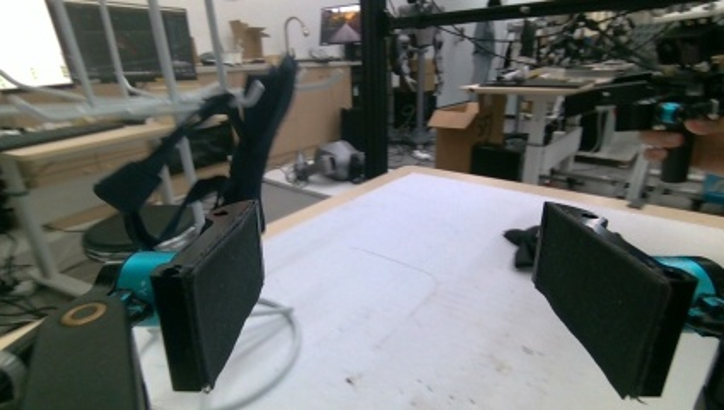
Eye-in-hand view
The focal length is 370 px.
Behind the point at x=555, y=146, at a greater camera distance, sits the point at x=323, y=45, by 1.44 m.
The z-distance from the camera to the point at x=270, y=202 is 2.42 m.
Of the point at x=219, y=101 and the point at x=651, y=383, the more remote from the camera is the point at x=219, y=101.
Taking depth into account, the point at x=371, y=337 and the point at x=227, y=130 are 2.80 m apart.
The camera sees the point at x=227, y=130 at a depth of 2.83 m.
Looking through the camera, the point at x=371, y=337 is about 0.32 m away.
